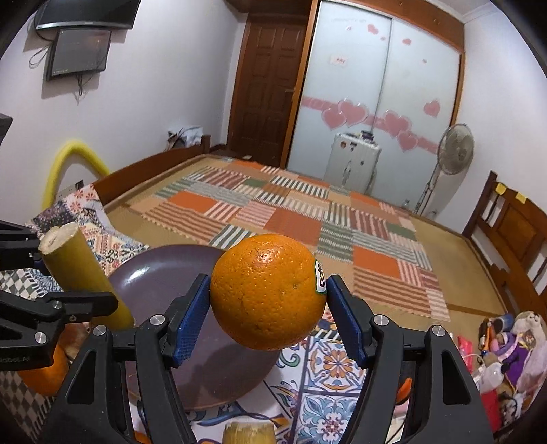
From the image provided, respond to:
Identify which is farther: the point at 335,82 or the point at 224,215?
the point at 335,82

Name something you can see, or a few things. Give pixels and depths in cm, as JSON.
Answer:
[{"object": "large orange", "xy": [268, 290], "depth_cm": 9.3}]

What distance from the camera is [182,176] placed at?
950 mm

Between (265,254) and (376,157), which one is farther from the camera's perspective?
(376,157)

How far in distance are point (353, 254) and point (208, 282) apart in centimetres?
62.9

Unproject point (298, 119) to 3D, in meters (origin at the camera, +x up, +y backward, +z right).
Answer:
(0.995, -1.776, 0.295)

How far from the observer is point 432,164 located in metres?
1.502

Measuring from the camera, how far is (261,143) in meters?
2.557

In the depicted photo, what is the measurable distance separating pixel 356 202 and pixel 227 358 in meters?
1.037

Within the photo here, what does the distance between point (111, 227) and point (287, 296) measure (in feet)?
2.229

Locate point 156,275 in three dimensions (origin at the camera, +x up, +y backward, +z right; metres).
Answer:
(-0.056, -0.217, -0.129)

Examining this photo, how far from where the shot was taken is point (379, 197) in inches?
72.98

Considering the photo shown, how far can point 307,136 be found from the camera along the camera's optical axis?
5.999 feet

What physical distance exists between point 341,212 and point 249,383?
84.4 centimetres

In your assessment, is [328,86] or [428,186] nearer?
[428,186]

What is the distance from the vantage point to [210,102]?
2.099 m

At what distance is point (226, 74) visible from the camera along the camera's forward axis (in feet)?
7.070

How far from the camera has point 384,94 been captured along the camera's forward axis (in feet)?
4.577
